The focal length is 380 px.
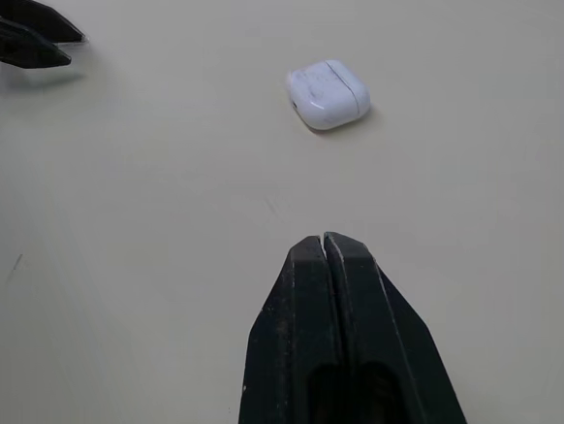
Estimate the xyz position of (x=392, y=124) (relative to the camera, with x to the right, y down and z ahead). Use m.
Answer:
(0.069, -0.054, 0.233)

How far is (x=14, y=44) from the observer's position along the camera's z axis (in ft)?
0.84

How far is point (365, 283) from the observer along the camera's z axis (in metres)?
0.07

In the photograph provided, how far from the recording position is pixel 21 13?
0.924 feet

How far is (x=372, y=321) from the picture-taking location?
0.208 ft

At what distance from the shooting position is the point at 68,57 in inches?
11.07

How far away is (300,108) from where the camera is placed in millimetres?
232

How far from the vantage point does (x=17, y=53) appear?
26.1 centimetres

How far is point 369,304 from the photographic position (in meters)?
0.07

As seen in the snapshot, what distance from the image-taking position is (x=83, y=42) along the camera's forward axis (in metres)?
0.32

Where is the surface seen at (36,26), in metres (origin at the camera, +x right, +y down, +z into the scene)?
(-0.186, -0.140, 0.289)

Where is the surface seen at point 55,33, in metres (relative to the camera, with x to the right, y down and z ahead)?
(-0.178, -0.140, 0.298)
